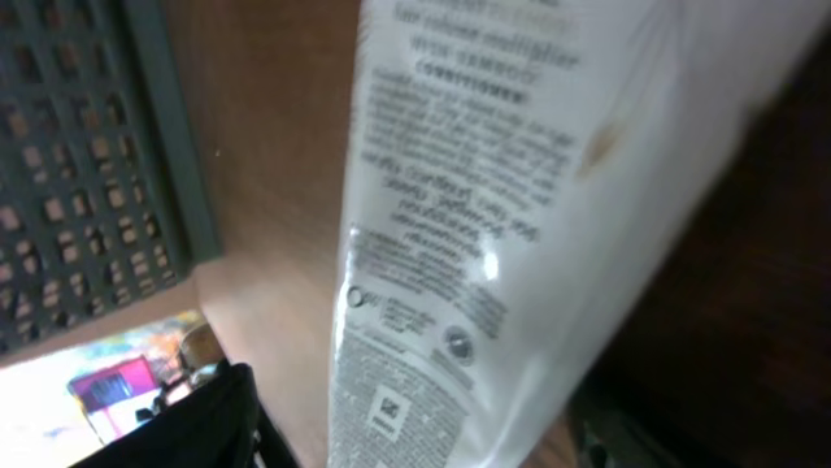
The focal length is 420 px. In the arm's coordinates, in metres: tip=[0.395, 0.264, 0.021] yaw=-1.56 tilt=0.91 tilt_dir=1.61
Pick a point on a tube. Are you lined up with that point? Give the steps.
Tube: pixel (549, 111)
Spot straight below the gripper: (410, 387)
Gap right in the image ≈ 0.021 m
Gap up in the image ≈ 0.063 m
Image right, in the arm's axes = (cos(yaw), sin(yaw)) = (cos(-1.56), sin(-1.56)) = (0.011, -1.000)
Image up, in the arm's axes = (-sin(yaw), cos(yaw)) = (1.000, 0.011)
Move = gap right × image right + gap up × image up = 0.021 × (0.011, -1.000) + 0.063 × (1.000, 0.011) = (0.063, -0.020) m
Goal = tip + move = (0.395, 0.264) + (0.063, -0.020) = (0.458, 0.244) m
Distance to move = √(0.063² + (-0.020)²) = 0.066 m
Lined up (within 0.02 m)? 0.066 ≥ 0.02, so no
